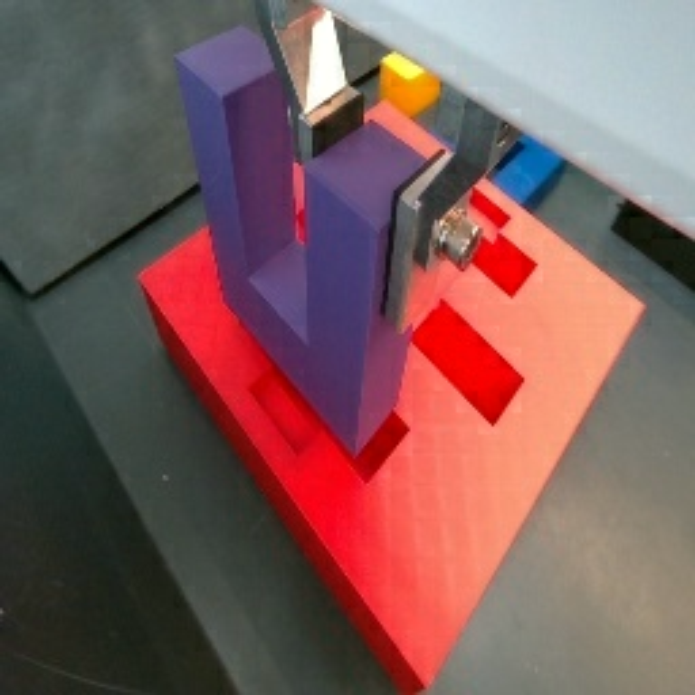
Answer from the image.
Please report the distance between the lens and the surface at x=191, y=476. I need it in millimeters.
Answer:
260 mm
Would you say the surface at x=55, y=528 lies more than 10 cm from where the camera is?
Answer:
yes
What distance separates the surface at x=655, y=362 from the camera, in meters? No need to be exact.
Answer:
0.32 m
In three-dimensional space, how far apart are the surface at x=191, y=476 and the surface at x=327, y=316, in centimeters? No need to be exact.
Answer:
15 cm
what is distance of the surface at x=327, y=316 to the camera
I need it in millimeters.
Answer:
159 mm
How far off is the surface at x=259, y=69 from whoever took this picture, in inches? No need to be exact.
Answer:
6 in
